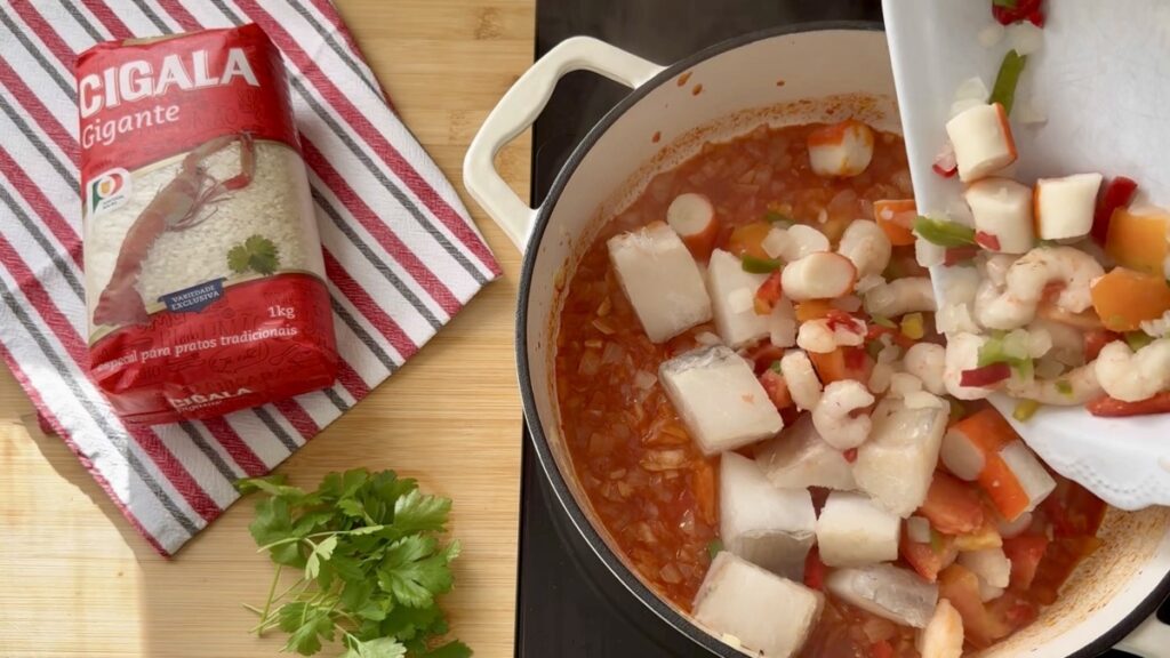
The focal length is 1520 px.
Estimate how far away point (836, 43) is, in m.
0.669
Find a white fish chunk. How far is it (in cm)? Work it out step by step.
Location: (756, 607)
Opposite edges: (702, 584), (811, 630)
Size in the image = sqrt((811 - 702)^2 + (630 - 584)^2) = 118 px
Real size ≈ 4.8 cm
Depth = focal length * real size / size in the image = 1520 * 4.8 / 118 = 61.8 cm
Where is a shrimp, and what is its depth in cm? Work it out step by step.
Location: (1033, 286)
Opposite edges: (976, 309), (1100, 264)
Size in the image = sqrt((1100 - 976)^2 + (309 - 264)^2) = 132 px
Real size ≈ 4.9 cm
Depth = focal length * real size / size in the image = 1520 * 4.9 / 132 = 56.4 cm
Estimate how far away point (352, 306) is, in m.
0.697
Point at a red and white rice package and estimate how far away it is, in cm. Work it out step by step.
Location: (197, 229)
Opposite edges: (176, 39), (217, 415)
Size in the image = sqrt((217 - 176)^2 + (415 - 39)^2) = 378 px
Real size ≈ 16.5 cm
Depth = focal length * real size / size in the image = 1520 * 16.5 / 378 = 66.3 cm
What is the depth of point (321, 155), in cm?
71.4
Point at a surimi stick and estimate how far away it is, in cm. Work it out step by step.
Location: (996, 463)
Opposite edges: (955, 424), (1039, 503)
Size in the image = sqrt((1039 - 955)^2 + (503 - 424)^2) = 115 px
Real size ≈ 4.7 cm
Depth = focal length * real size / size in the image = 1520 * 4.7 / 115 = 62.1 cm
